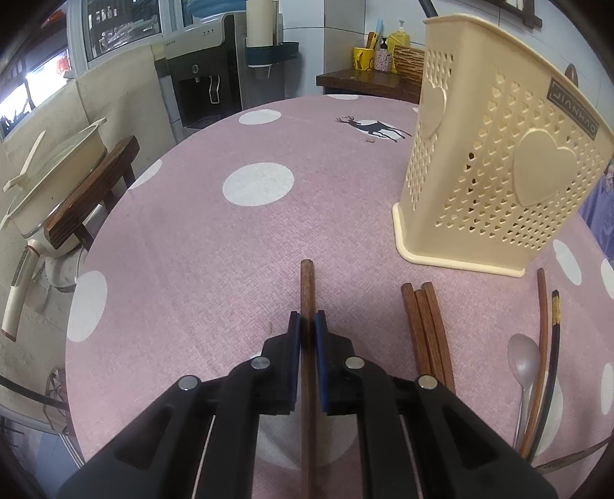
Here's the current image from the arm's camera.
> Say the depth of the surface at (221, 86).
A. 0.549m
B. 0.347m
A. 0.549m
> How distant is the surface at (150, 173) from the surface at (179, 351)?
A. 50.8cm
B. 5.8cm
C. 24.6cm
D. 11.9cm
C. 24.6cm
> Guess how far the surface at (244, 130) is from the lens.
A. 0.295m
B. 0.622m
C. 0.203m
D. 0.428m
A. 0.295m
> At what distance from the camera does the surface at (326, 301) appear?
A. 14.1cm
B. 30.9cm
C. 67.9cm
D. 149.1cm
A. 14.1cm
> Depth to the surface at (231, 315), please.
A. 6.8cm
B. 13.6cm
B. 13.6cm
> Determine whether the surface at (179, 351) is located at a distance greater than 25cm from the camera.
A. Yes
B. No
B. No
